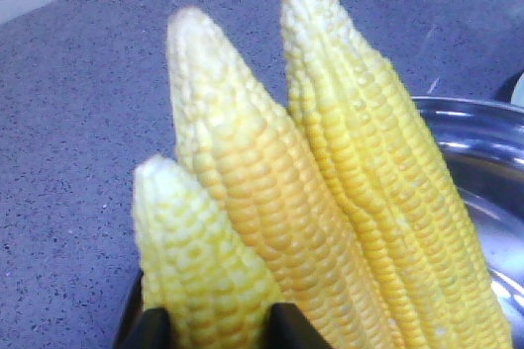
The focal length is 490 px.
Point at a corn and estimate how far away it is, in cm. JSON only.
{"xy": [378, 155], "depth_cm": 15.2}
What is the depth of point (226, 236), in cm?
11.0
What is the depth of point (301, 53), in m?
0.144
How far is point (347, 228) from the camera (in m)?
0.155
